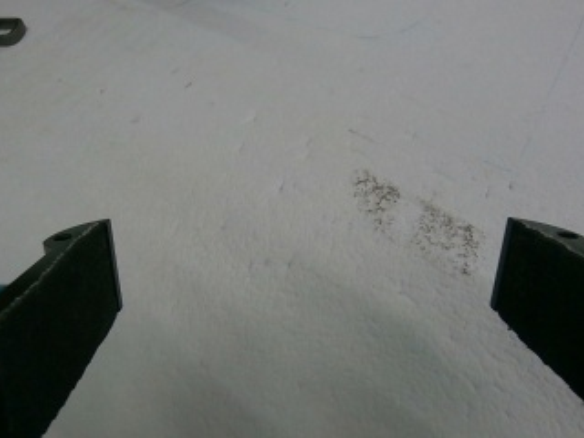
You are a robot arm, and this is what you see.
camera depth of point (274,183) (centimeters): 15.7
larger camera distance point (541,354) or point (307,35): point (307,35)
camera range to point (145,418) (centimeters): 11.0
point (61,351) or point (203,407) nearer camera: point (61,351)
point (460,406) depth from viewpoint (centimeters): 11.3
